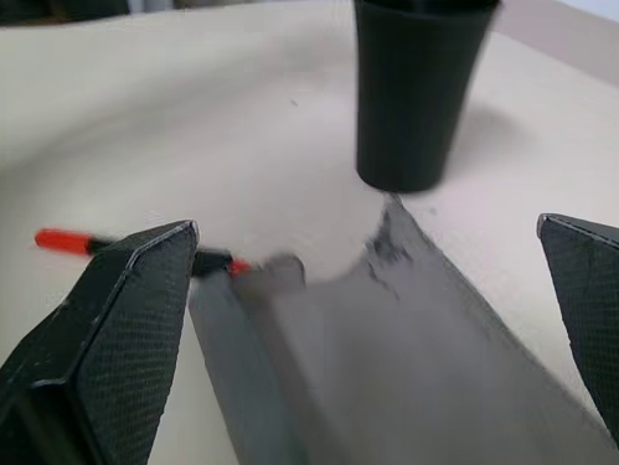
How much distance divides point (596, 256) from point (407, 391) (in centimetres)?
13.3

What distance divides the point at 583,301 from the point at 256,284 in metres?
0.170

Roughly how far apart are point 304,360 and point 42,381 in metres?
0.157

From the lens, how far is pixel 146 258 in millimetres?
76

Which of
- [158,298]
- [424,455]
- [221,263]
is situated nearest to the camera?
[158,298]

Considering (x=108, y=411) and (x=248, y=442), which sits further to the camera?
(x=248, y=442)

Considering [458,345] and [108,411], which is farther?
[458,345]

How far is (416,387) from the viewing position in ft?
0.657

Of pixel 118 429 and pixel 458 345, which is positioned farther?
pixel 458 345

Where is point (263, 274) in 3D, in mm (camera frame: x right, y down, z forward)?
(-22, 21, 243)

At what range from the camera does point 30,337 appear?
6.2cm

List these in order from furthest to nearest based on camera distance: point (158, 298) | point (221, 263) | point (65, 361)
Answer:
point (221, 263) > point (158, 298) > point (65, 361)

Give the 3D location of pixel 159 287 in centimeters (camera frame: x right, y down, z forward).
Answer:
(-2.5, 0.9, 8.1)

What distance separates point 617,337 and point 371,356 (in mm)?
142

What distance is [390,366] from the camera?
0.680 feet

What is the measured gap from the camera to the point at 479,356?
0.686ft

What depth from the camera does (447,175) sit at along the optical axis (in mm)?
325

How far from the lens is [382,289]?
0.238m

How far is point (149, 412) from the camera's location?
0.250ft

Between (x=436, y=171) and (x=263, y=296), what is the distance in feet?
0.474

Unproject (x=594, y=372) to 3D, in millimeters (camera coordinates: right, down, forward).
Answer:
(48, 23, 81)

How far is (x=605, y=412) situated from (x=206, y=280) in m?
0.189

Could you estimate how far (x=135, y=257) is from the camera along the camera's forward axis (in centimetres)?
7.4
